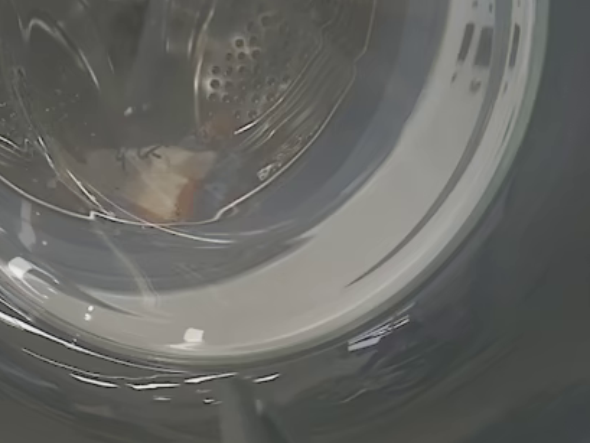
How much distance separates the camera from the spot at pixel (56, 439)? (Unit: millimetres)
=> ~356 millimeters.
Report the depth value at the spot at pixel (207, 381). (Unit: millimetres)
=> ~389 millimeters.
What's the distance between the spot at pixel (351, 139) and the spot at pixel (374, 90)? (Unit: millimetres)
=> ~30 millimeters.
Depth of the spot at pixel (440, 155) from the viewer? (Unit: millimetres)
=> ~435 millimeters.
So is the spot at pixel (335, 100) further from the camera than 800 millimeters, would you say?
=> Nope.
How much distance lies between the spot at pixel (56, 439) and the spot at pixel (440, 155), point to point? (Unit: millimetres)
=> ~268 millimeters.
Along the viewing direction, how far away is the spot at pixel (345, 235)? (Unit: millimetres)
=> ~440 millimeters.
